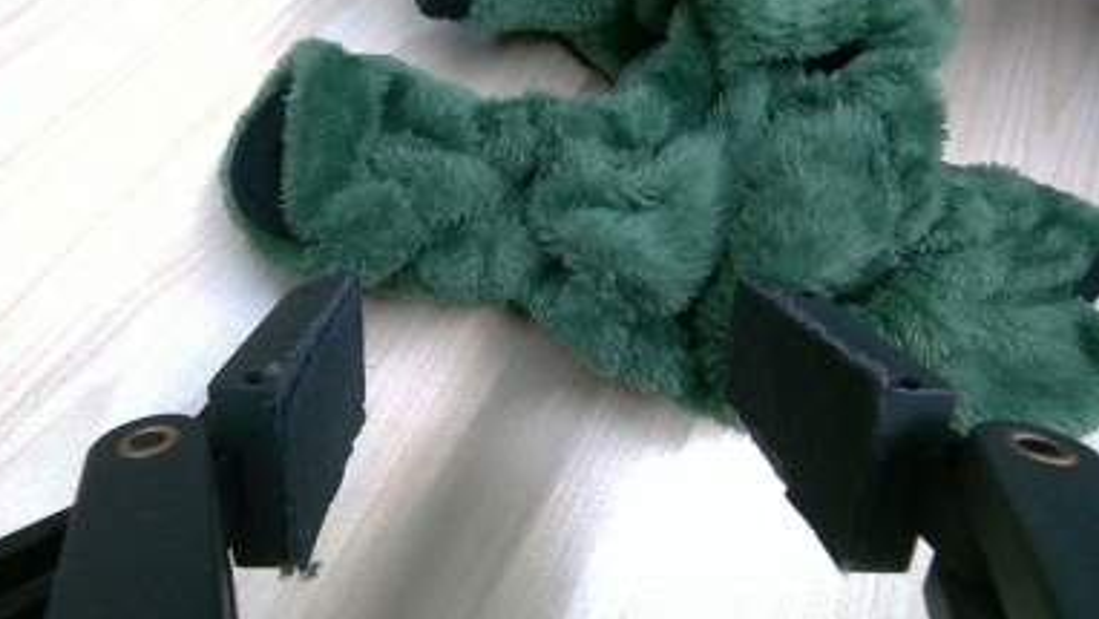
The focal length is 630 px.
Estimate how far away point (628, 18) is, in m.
0.168
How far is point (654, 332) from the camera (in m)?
0.139
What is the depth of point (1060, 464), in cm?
6.0
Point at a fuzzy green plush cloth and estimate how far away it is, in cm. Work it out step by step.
Pixel: (588, 208)
Endpoints: (232, 144), (1057, 190)
Size in pixels = sqrt((1057 - 232)^2 + (190 - 144)^2) = 826 px
Real size: about 18.6 cm
Distance = focal length * real size / size in pixels = 630 * 18.6 / 826 = 14.2 cm
